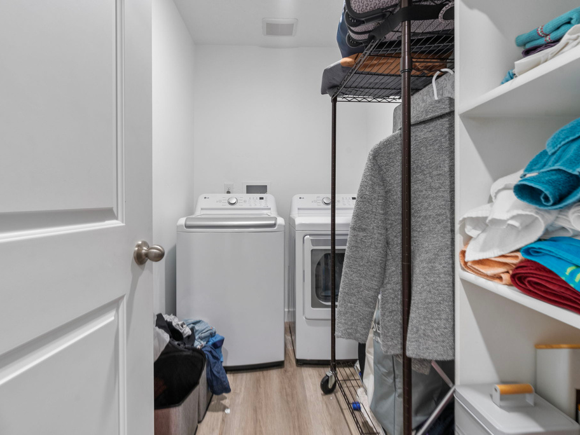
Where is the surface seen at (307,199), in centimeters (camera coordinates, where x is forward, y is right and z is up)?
(244, 14, 15)

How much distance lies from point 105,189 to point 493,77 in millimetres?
890

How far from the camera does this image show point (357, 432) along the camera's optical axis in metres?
1.33

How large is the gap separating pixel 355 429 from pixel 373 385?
1.32ft

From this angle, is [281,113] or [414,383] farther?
[281,113]

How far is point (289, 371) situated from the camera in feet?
5.99

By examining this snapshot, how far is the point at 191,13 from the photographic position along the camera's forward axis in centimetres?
215

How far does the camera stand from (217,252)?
177 cm

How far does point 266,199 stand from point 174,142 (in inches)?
30.4

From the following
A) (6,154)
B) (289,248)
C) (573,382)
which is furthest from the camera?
(289,248)

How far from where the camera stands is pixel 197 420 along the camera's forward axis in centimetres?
136

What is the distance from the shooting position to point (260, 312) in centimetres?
179

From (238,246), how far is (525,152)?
1.40 metres

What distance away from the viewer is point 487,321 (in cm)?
72

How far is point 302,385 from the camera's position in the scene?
1691mm

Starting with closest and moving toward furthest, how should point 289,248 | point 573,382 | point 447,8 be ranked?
point 573,382 → point 447,8 → point 289,248

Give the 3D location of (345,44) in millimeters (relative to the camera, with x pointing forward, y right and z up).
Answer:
(1153, 211, 661)

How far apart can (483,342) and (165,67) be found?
206 centimetres

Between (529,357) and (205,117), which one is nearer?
(529,357)

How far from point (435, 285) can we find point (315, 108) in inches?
88.2

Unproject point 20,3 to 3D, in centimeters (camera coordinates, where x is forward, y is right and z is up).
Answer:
(40, -36, 29)

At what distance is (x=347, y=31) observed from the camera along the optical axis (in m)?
1.11

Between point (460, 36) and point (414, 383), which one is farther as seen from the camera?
point (414, 383)
